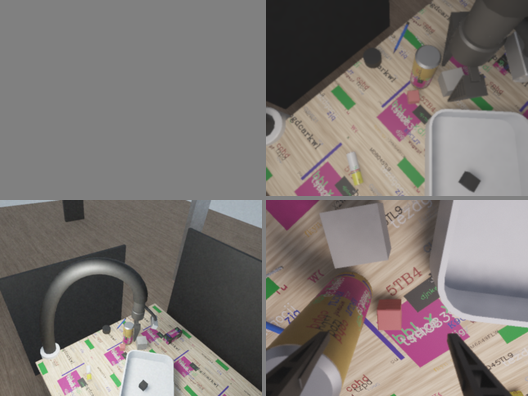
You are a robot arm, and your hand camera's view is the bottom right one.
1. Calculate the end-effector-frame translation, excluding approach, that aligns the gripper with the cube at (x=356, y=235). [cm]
3 centimeters to the left, 5 centimeters up.
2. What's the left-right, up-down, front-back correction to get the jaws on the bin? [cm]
14 centimeters to the right, 7 centimeters up, 12 centimeters forward.
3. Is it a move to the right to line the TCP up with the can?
No.
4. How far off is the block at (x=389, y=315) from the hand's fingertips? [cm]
11 centimeters.
